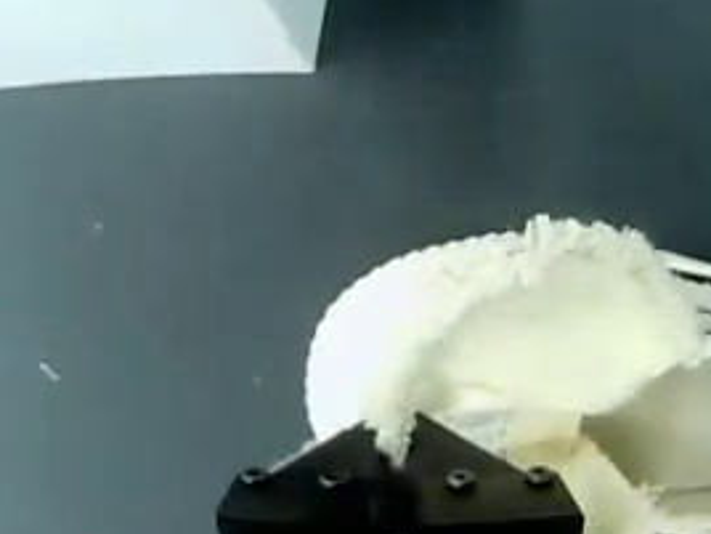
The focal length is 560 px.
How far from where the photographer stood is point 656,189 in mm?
198

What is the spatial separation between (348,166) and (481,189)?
5.4 cm

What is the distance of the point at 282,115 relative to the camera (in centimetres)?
23.4

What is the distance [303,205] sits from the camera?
22.7cm

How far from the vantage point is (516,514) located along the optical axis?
0.074 meters

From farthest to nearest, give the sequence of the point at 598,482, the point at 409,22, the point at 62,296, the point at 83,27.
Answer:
1. the point at 62,296
2. the point at 409,22
3. the point at 83,27
4. the point at 598,482

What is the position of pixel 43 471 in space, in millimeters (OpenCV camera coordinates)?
(-162, 107, 245)

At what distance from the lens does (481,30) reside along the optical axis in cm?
22.0

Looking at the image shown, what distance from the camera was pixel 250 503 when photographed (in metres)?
0.081

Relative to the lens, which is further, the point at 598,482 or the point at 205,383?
the point at 205,383

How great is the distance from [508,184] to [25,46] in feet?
0.739

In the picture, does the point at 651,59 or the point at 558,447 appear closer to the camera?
the point at 558,447

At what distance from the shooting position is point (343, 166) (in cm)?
22.6

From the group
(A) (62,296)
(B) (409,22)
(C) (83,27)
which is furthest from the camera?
(A) (62,296)

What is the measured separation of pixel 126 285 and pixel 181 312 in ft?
0.107

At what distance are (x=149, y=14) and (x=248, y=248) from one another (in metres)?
0.102

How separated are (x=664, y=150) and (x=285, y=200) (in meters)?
0.158

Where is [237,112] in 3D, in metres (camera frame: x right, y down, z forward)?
(-0.053, -0.067, 0.238)

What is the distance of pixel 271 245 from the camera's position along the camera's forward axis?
0.228 meters

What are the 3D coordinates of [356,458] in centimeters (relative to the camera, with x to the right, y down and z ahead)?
(0.0, 3.4, 9.6)

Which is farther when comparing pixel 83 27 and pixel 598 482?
pixel 83 27

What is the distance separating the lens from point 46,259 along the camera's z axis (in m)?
0.254

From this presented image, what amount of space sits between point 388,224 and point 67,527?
0.731ft
